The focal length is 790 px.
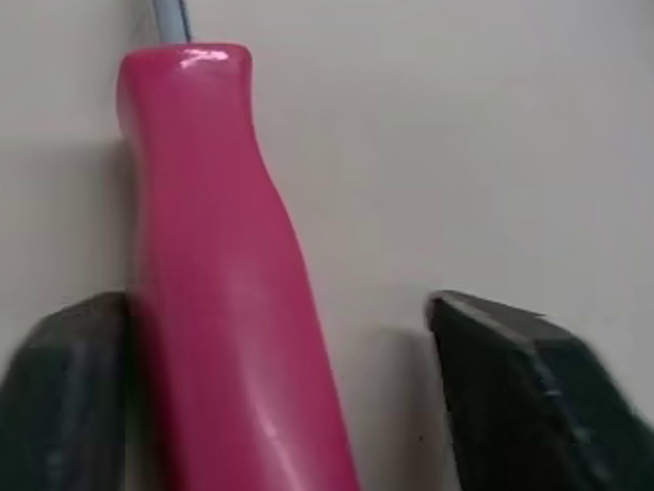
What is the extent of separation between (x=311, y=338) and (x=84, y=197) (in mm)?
44

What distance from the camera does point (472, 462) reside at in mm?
92

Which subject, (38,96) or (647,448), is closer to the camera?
(647,448)

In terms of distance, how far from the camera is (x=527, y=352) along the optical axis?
0.260 feet

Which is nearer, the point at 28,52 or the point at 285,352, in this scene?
the point at 285,352

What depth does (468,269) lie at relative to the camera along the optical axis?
0.114m

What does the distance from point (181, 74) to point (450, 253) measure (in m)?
0.045

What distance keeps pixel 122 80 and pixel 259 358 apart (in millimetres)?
45

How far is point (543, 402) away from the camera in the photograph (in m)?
0.074

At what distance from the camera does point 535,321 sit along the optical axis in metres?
0.092

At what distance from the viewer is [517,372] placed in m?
0.079

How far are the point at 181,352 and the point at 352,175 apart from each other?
45 mm

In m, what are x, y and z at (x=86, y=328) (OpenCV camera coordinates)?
(-0.026, 0.009, 0.083)

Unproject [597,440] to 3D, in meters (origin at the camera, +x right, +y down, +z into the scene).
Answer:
(0.023, 0.017, 0.069)

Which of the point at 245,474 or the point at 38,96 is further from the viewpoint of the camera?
the point at 38,96

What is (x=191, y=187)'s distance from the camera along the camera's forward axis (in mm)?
95

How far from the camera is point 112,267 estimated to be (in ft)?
0.353

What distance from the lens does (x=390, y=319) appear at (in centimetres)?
10.8

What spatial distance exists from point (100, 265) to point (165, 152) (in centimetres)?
2.1

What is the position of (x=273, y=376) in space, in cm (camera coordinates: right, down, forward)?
(-0.6, 1.4, 8.4)

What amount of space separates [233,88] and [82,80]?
0.031 m
